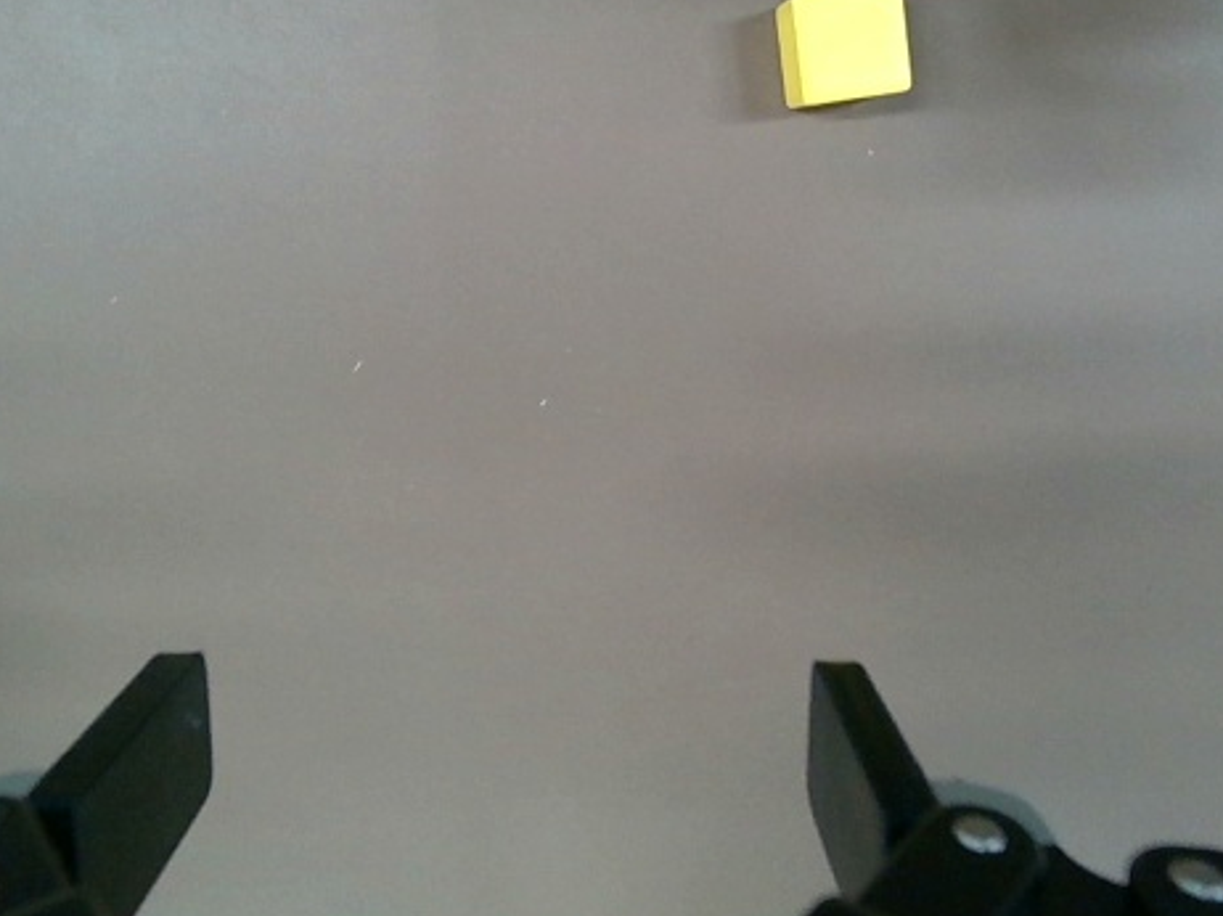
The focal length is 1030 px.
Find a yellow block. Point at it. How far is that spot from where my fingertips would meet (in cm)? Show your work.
Where the fingertips would meet: at (518, 686), depth ≈ 16.4 cm
Yellow block: at (840, 33), depth ≈ 45.9 cm
Forward = object depth − fingertip depth = 45.9 − 16.4 = 29.5 cm
Right of the fingertips ≈ 12.5 cm
Down from the fingertips ≈ -18.6 cm
Distance = √(forward² + right² + down²) = √(29.5² + 12.5² + (-18.6)²) = 37.0 cm
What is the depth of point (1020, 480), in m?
0.546
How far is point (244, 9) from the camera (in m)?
0.512
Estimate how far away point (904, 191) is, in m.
0.522
